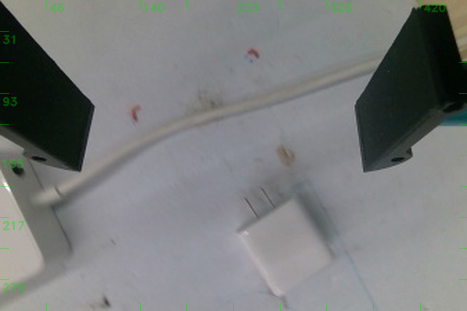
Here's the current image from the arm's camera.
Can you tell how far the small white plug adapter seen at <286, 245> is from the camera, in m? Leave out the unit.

0.191

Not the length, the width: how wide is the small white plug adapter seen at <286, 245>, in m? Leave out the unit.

0.047

